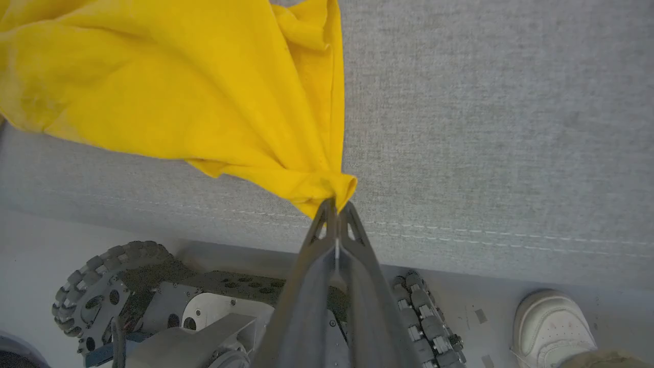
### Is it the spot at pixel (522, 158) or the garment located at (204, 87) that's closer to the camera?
The spot at pixel (522, 158) is closer.

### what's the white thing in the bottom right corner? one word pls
Shoe

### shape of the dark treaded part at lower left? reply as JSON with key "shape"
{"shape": "round"}

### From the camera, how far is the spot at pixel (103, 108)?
The spot at pixel (103, 108) sits about 14.6 centimetres away.

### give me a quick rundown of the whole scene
A gripper is pinching the corner of a yellow cloth over a grey fabric surface with a stitched edge. Below that edge there's a mobile base with chunky dark wheels on a pale floor, and a white shoe is visible at the lower right.

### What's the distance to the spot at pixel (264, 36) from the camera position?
Depth: 11.0 centimetres.

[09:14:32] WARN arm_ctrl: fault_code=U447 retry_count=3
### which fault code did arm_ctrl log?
Fault code U447

